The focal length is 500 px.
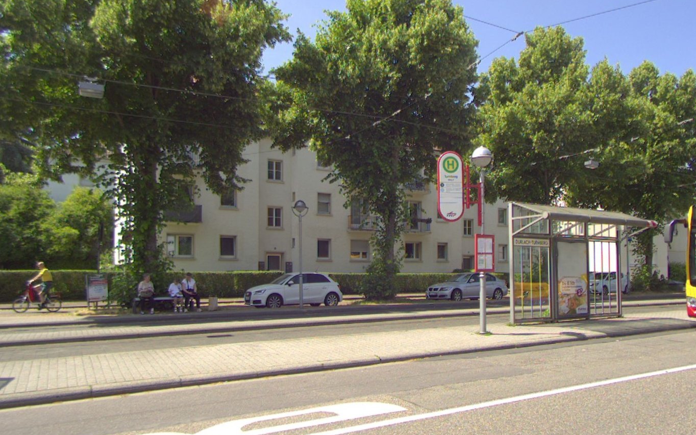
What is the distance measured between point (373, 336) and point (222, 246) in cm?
2586

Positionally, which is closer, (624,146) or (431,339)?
(431,339)

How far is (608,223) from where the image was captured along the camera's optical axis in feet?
40.7

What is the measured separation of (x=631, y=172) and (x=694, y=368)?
80.0ft

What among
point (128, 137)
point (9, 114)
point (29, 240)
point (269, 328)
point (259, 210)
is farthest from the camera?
point (29, 240)

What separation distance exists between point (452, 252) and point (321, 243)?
11.1m

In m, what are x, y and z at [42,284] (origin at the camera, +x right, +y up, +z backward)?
(-10.95, -2.32, -17.85)

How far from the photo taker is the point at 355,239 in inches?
1369

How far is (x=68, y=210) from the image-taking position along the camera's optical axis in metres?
38.0

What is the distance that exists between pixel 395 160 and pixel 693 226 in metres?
12.7

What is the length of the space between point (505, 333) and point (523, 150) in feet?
68.5

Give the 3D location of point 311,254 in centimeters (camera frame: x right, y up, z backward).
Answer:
(-239, -234, -3279)

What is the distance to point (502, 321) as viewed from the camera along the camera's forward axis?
11.6 m

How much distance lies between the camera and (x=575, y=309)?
40.8ft

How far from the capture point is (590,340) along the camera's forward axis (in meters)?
9.46

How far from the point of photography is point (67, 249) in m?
37.7

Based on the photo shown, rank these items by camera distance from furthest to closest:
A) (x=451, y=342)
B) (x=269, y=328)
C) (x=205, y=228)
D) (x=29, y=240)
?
(x=29, y=240), (x=205, y=228), (x=269, y=328), (x=451, y=342)

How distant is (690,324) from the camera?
12243 mm

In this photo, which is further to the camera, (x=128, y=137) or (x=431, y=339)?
(x=128, y=137)

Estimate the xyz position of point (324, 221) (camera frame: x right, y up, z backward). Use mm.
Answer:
(-1546, -261, -33495)

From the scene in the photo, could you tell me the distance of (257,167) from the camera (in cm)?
3196

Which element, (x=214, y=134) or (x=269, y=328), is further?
(x=214, y=134)

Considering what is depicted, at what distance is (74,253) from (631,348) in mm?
38479
